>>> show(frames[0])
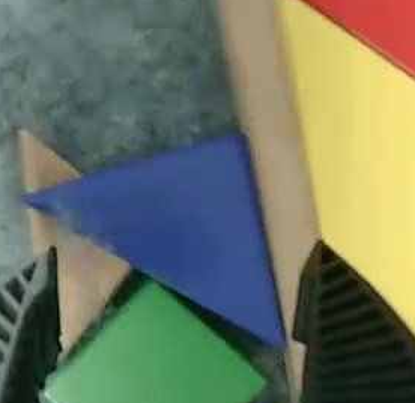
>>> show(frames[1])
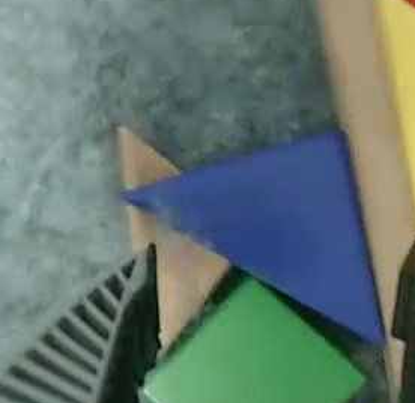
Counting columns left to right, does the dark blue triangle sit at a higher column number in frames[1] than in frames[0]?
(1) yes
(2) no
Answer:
1
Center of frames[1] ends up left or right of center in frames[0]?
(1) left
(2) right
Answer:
1
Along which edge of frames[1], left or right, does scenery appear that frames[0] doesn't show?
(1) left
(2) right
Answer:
1
